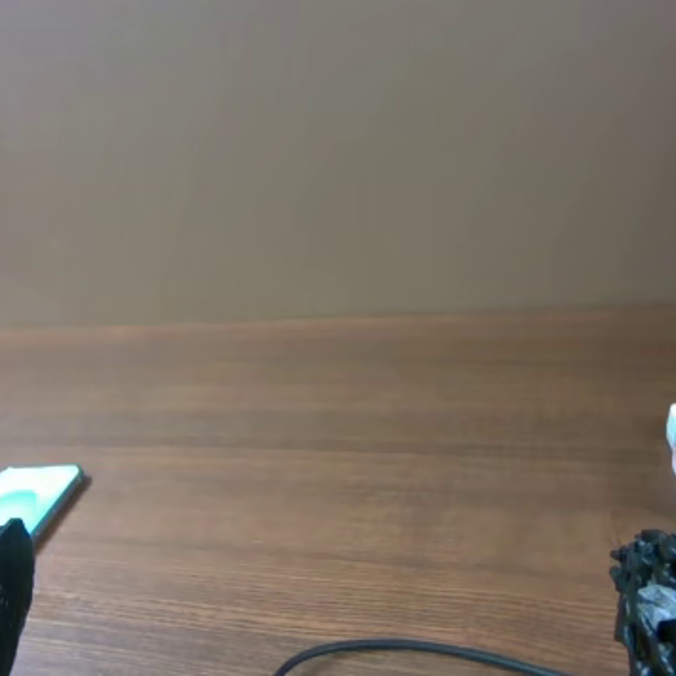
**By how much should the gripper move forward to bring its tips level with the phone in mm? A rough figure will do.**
The along-axis distance from the fingertips to the phone works out to 263 millimetres.

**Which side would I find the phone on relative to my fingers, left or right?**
Horizontally, the phone is offset from the gripper to the left.

